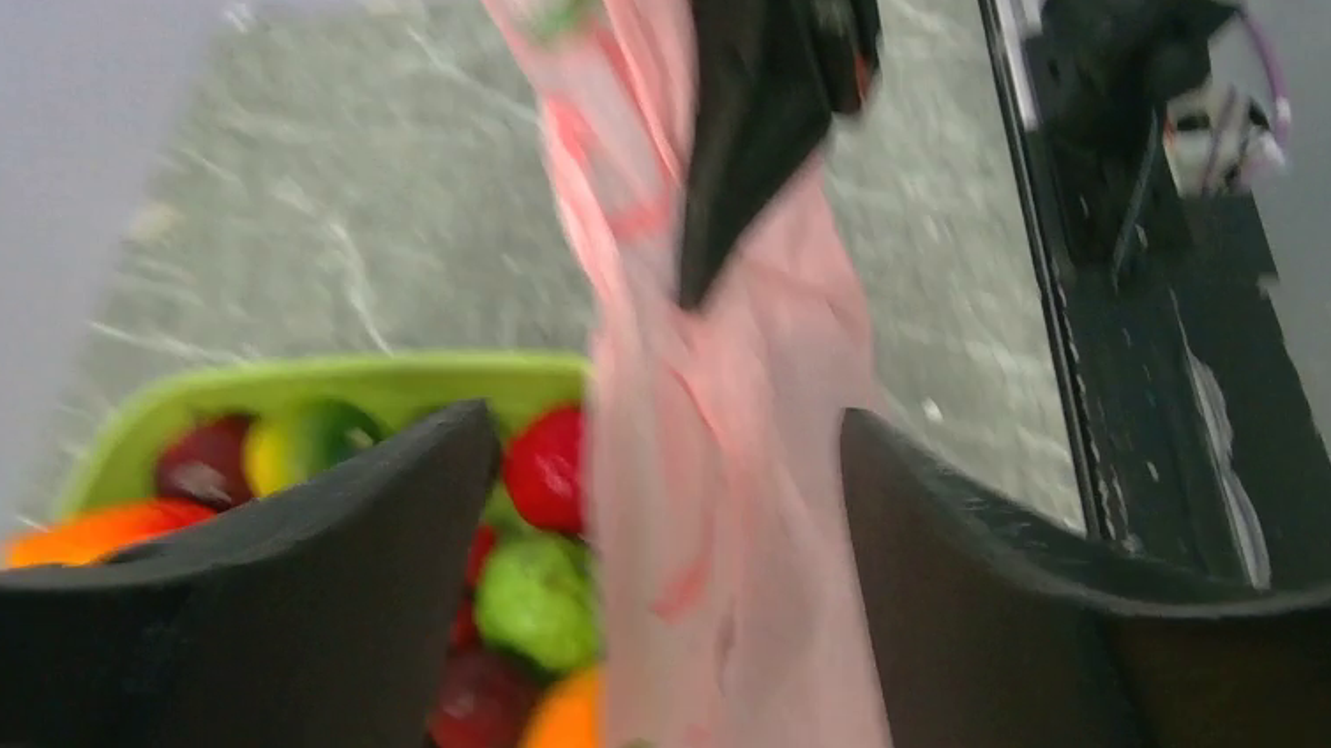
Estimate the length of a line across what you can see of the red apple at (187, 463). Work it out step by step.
Physical size ≈ 4.8 cm
Edges: (155, 464), (242, 462)
Size in pixels = √((242 - 155)² + (464 - 462)²) = 87 px
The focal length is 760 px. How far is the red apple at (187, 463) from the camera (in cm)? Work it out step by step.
Depth = focal length × physical size / size in pixels = 760 × 4.8 / 87 = 41.9 cm
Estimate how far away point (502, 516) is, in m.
0.458
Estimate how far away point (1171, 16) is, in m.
0.374
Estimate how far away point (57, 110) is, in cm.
58.3
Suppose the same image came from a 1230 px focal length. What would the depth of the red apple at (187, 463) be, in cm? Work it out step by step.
Depth = focal length × physical size / size in pixels = 1230 × 4.8 / 87 = 67.9 cm
